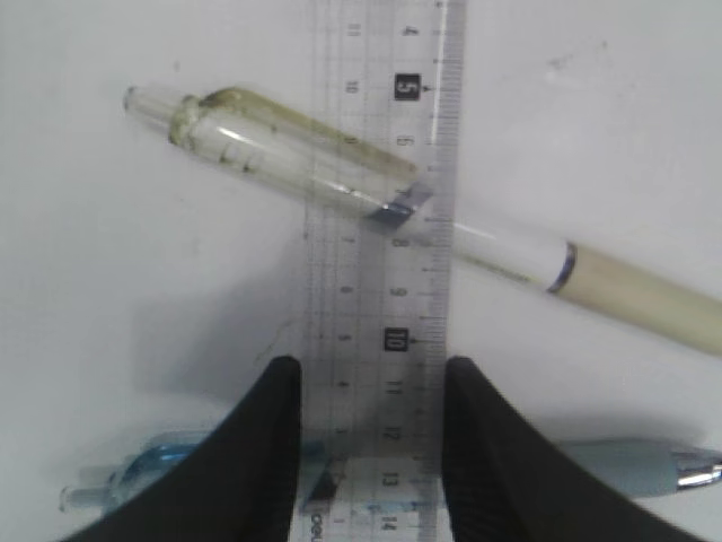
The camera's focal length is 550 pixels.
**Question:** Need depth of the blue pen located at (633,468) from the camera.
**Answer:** approx. 11.9 centimeters

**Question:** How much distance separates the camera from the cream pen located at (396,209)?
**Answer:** approx. 11.2 centimeters

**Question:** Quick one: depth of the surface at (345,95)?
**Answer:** approx. 11.5 centimeters

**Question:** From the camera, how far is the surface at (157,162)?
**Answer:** approx. 11.9 centimeters

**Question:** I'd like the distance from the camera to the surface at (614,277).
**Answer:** approx. 11.0 centimeters

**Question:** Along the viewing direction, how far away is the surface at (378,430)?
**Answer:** approx. 12.0 centimeters

